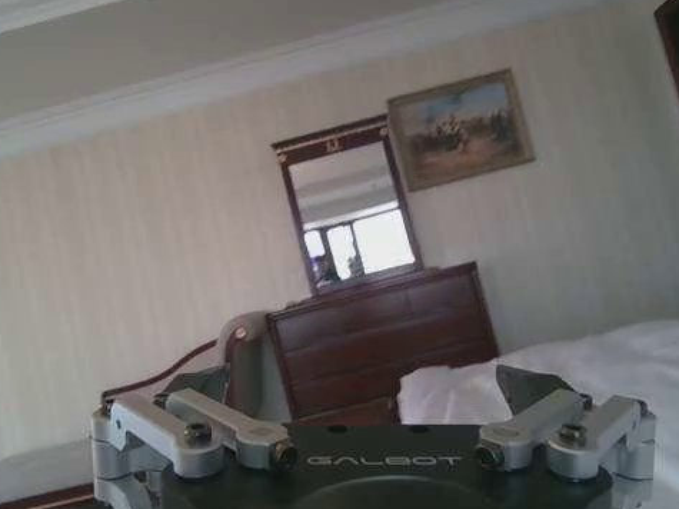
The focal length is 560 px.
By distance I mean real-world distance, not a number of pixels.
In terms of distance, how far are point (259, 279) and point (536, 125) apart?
196.9 cm

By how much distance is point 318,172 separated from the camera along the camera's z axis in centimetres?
347.0

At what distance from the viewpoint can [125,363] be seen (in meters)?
3.460

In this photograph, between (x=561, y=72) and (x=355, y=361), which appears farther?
(x=561, y=72)

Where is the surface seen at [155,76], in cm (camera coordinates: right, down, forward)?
(-113.2, -109.4, 341.5)

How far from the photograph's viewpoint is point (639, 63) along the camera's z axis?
3.457m

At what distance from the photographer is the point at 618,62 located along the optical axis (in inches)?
136.39

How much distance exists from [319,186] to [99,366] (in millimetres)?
1761

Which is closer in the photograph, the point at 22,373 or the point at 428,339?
the point at 428,339

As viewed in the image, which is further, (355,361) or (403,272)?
(403,272)

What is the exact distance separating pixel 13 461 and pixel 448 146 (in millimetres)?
3187

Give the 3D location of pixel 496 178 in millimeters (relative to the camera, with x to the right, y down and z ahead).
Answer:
(972, -473, 3461)

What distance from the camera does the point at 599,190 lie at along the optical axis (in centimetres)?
342.8

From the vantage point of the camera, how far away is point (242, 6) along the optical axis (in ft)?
9.544

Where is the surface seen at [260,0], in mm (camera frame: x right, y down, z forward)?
(-411, -1330, 2908)

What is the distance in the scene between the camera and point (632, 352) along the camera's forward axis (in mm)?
1172

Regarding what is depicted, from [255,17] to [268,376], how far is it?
6.699 ft

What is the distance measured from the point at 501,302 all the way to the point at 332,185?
1.255 m

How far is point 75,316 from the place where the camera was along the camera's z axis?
3486 millimetres

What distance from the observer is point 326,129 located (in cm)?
344.4

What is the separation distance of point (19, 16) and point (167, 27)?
692 millimetres
